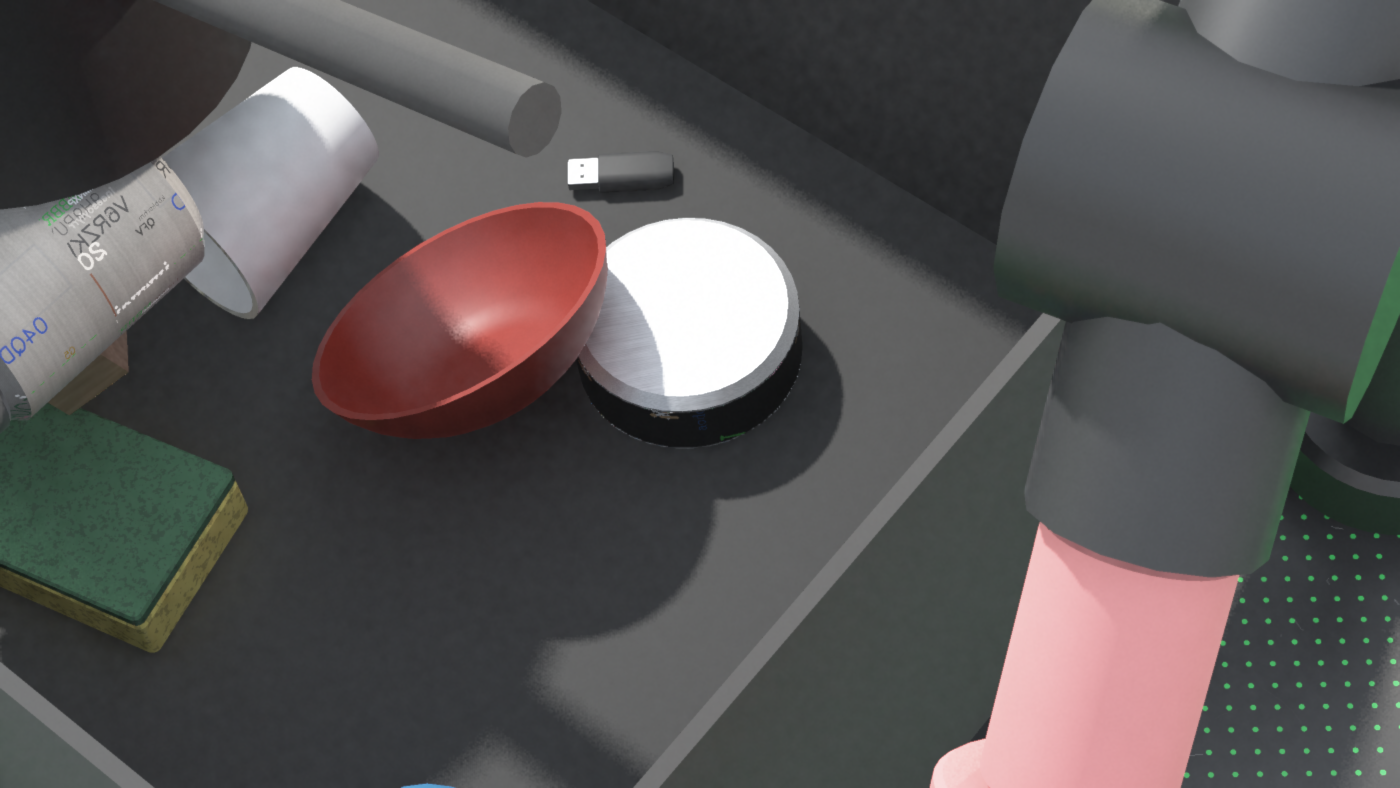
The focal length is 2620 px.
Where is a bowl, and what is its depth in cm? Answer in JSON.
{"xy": [467, 324], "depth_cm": 99.1}
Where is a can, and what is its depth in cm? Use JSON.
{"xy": [692, 334], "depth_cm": 95.6}
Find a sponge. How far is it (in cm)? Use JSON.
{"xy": [110, 522], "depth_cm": 94.1}
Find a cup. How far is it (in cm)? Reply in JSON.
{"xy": [270, 184], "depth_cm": 97.7}
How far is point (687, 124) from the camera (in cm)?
105.0
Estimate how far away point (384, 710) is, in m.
0.93
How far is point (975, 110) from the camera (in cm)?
94.8
